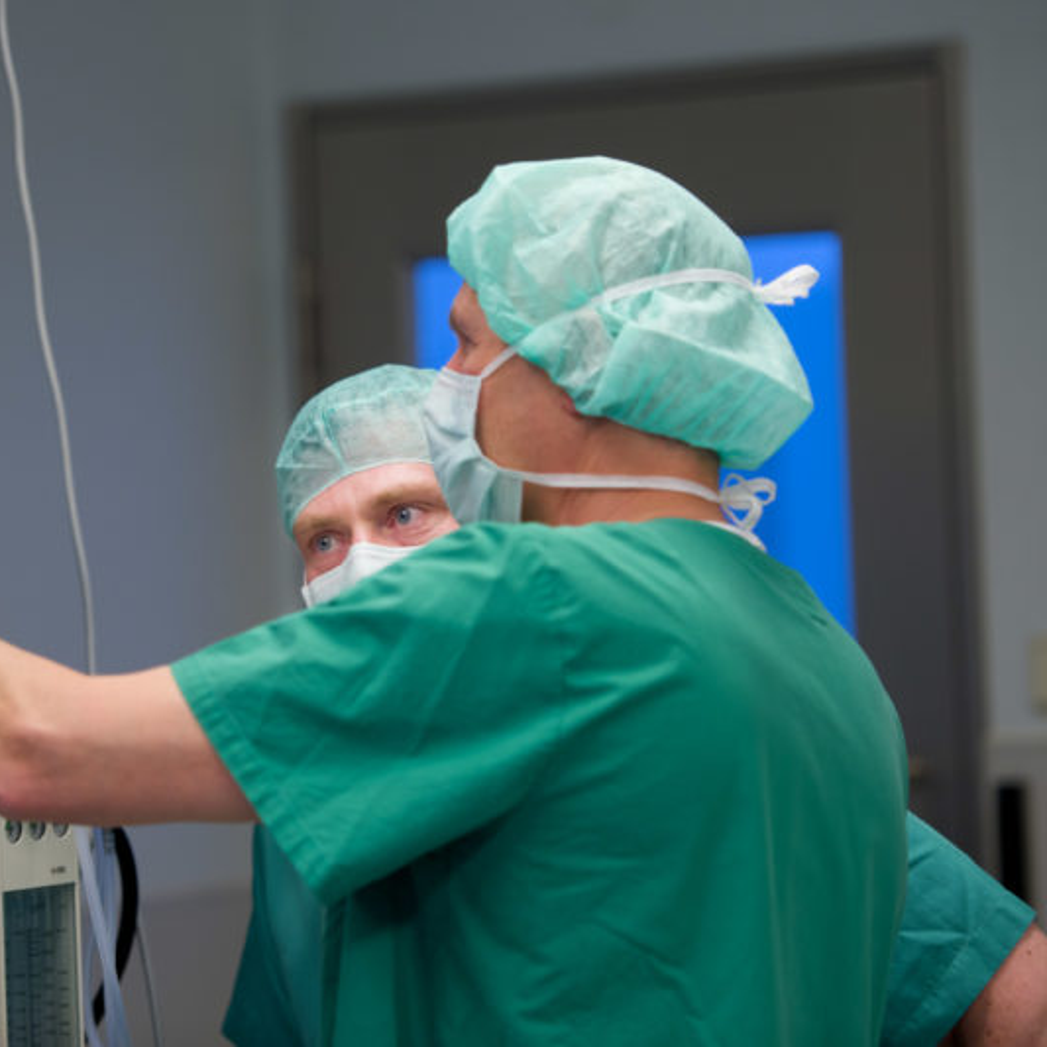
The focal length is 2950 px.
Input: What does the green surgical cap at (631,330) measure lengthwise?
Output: ~30.0 centimeters
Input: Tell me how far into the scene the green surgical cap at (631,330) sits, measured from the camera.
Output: ~217.8 centimeters
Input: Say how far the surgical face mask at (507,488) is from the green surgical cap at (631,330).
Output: ~16.0 centimeters
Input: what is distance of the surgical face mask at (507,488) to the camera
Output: ~225.0 centimeters
